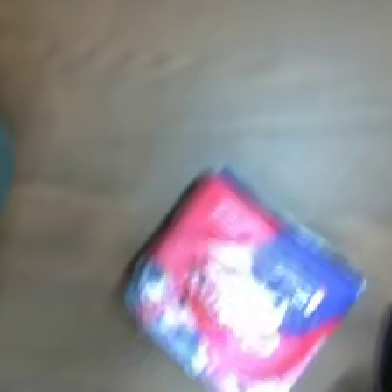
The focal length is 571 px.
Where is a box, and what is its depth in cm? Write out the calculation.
Location: (247, 291)
Edge pixels: (180, 365), (291, 221)
Span in the image = sqrt((291 - 180)**2 + (365 - 221)**2) = 182 px
True span ~ 12.7 cm
Depth = focal length * true span / span in the image = 571 * 12.7 / 182 = 39.8 cm
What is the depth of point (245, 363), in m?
0.385
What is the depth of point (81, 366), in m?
0.449
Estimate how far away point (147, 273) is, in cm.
40.5
